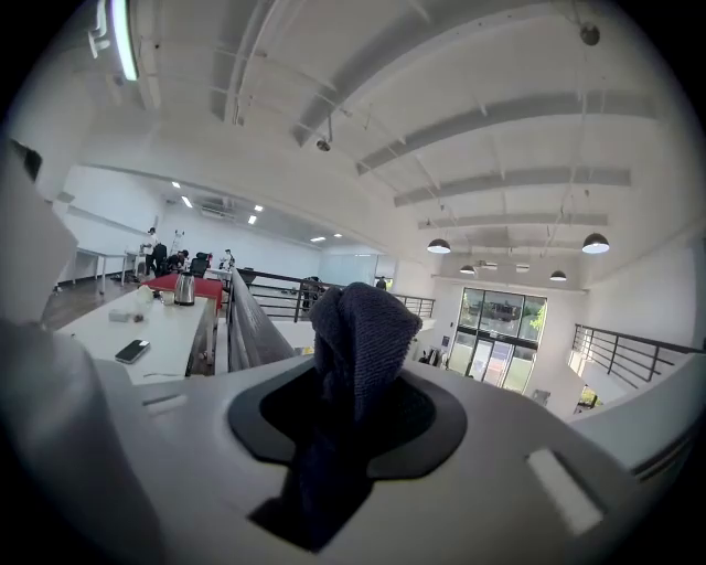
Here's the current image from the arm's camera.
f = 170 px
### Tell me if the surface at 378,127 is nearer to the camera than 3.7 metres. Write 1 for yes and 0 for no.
1

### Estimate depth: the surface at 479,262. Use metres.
Around 4.805 metres.

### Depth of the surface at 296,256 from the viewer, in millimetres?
Around 8103 millimetres.

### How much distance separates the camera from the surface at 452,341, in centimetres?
Around 617.2 centimetres.

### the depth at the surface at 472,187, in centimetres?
Around 273.0 centimetres.

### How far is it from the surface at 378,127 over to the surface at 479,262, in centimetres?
Around 507.8 centimetres.

